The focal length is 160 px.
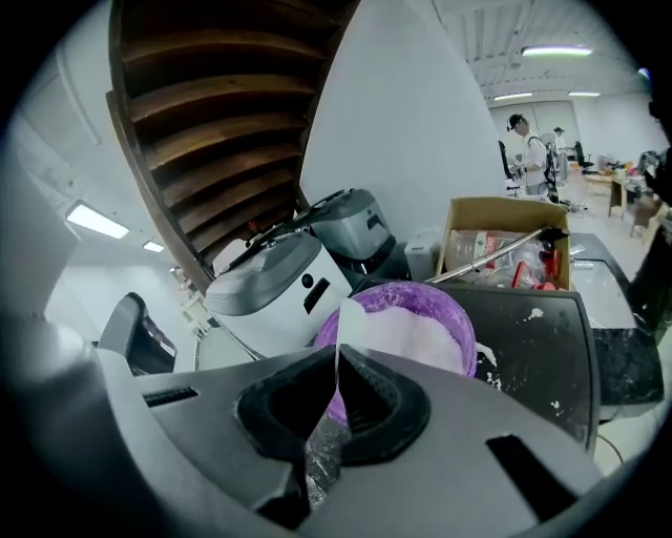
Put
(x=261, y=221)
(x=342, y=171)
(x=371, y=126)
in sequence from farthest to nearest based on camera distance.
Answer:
(x=261, y=221) → (x=342, y=171) → (x=371, y=126)

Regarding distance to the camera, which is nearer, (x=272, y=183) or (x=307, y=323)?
(x=307, y=323)

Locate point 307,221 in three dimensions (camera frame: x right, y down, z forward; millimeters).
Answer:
(-205, -301, 978)

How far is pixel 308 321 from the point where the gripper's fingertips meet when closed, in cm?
46.9

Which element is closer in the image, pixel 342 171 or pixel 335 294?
pixel 335 294

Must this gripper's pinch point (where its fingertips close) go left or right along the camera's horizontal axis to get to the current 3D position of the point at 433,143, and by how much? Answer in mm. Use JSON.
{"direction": "right", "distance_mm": 621}

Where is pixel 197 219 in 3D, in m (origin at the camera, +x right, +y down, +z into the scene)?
(-1.073, -0.374, 0.940)

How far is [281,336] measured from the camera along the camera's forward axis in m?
0.493

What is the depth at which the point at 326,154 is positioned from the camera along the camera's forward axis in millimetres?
1235

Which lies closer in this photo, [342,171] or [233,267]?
[233,267]

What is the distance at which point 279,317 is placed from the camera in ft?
1.574

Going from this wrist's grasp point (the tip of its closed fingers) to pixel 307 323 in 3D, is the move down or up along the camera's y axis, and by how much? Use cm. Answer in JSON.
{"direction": "down", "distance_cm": 14.2}

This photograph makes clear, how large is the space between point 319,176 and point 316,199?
292mm

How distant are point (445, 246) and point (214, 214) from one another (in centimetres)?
155.0

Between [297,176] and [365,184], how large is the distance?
29.70 inches

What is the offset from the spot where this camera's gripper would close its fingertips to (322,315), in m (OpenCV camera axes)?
(-0.056, 0.129, 0.486)

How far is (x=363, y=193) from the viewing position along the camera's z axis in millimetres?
1006

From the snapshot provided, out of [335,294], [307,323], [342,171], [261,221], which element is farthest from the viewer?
[261,221]

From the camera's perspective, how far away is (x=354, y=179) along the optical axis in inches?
49.95

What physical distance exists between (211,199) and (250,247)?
95.4 cm

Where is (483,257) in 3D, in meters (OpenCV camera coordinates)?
(0.521, -0.037, 0.455)

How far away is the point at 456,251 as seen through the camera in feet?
2.179

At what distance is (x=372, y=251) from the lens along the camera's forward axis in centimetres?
103.7

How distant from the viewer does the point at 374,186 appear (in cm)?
121.4

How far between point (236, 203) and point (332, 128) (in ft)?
3.277

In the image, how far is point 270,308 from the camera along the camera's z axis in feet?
1.505

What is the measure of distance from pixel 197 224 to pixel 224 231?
0.319 meters
